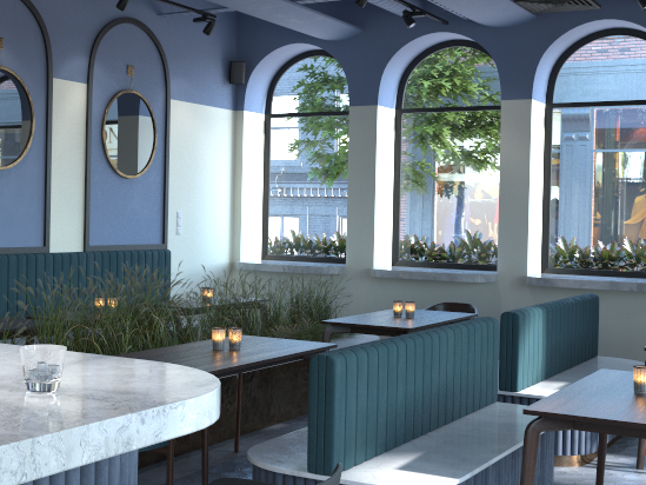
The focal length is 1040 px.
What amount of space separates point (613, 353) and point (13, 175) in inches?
221

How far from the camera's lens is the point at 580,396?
4.75 metres

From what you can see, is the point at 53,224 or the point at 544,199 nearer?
the point at 53,224

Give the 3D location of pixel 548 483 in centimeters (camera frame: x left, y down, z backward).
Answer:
(-121, 129, -578)

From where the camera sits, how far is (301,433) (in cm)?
518

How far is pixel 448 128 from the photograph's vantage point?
36.3 ft

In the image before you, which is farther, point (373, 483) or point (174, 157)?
point (174, 157)

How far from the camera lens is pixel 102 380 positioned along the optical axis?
259 centimetres

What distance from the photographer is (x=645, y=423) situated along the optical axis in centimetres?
417

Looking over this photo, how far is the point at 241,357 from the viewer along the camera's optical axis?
5.62 metres

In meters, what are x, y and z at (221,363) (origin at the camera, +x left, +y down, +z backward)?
(0.52, 0.62, -5.37)

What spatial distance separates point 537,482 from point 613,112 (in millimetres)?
5602

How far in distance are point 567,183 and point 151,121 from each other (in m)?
4.14

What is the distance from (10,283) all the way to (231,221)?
3.62 meters

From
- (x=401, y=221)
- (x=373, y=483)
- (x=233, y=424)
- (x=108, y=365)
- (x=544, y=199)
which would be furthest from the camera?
(x=401, y=221)

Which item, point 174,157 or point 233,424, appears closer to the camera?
point 233,424

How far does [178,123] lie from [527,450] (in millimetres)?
7006

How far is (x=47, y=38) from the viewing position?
8798 mm

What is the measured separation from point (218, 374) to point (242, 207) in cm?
632

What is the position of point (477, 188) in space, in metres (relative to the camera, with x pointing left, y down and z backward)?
(-1.57, -0.55, -10.93)

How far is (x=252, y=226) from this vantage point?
11.9m

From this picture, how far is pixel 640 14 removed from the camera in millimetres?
9710

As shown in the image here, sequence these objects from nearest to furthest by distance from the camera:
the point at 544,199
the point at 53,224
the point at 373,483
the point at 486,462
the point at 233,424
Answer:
the point at 373,483 < the point at 486,462 < the point at 233,424 < the point at 53,224 < the point at 544,199
